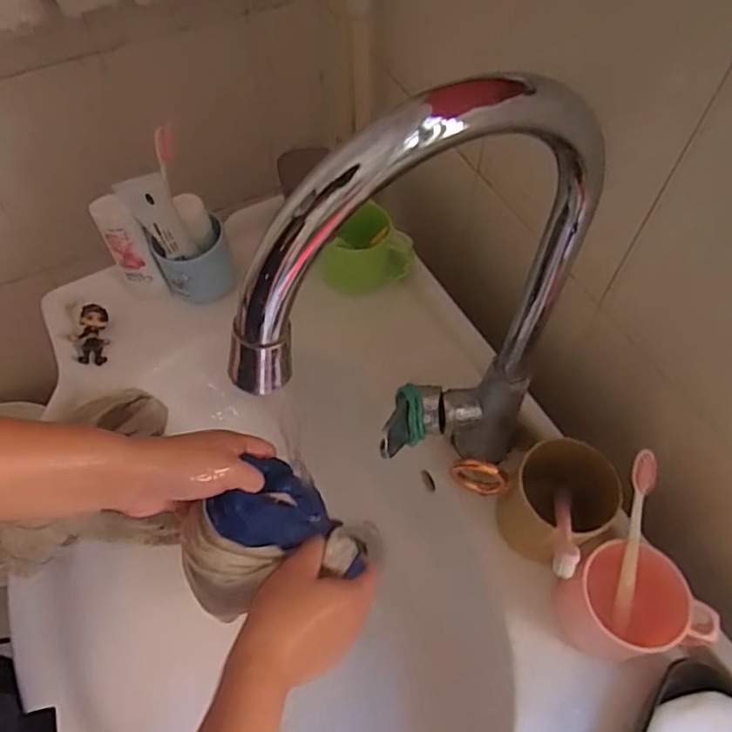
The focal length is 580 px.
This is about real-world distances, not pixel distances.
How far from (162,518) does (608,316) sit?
0.463 m

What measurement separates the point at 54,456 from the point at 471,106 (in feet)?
1.047

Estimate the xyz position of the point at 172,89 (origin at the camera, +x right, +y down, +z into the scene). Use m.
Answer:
(-0.266, -0.381, 0.804)

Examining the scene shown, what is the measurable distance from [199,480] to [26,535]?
196 millimetres

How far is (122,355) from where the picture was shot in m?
0.637

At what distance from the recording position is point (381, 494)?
67.9 cm

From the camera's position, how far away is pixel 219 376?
0.649 metres

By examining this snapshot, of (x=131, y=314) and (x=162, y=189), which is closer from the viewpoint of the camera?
(x=162, y=189)

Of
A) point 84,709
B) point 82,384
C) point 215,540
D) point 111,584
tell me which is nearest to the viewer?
point 215,540

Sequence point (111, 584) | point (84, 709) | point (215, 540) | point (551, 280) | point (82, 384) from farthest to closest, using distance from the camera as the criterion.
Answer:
point (82, 384) > point (111, 584) > point (84, 709) > point (215, 540) > point (551, 280)

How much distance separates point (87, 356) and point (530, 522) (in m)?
0.477

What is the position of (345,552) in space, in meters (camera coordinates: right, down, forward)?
(-0.015, 0.141, 0.441)

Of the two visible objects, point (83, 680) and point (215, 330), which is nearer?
point (83, 680)

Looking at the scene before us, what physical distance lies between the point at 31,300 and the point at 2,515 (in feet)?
2.264

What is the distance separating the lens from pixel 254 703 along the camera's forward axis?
347 mm

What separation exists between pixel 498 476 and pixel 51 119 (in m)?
0.740

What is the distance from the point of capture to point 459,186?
2.096 feet

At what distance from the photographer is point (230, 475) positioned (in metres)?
0.425

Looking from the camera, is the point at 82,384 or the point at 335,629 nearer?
the point at 335,629

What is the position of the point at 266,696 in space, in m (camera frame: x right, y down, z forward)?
(-0.060, 0.199, 0.351)

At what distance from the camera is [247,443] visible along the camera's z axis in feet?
1.553

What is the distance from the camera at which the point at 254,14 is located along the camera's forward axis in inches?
29.91

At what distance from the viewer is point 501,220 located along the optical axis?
0.660 meters
